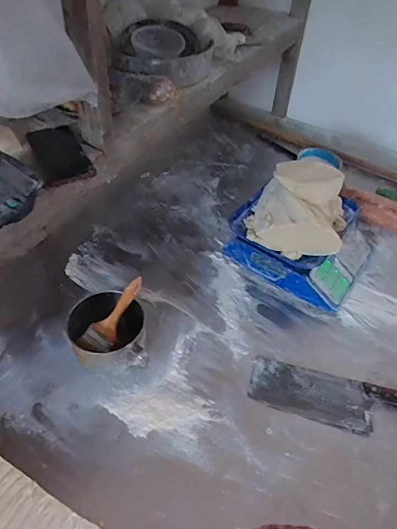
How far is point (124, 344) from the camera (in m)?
0.738
